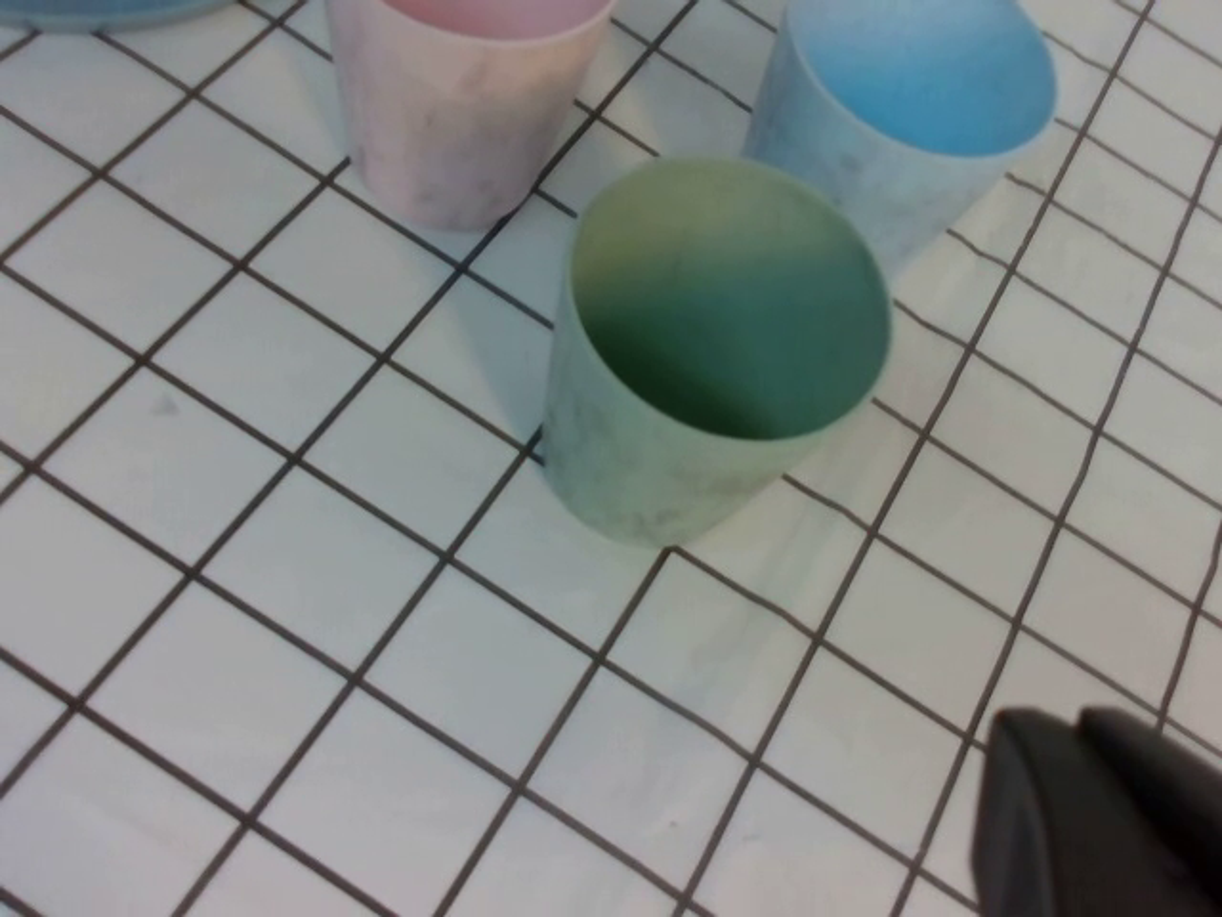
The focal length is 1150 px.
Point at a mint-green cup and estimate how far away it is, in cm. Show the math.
Location: (722, 323)
Edge pixels: (698, 533), (743, 161)
Span in pixels = sqrt((743 - 698)^2 + (533 - 161)^2) = 375 px
Real span: about 9.6 cm
Depth = focal length * real span / span in pixels = 1150 * 9.6 / 375 = 29.4 cm
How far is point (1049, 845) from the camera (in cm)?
9.0
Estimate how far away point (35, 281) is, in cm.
31.8
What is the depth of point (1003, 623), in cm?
34.4
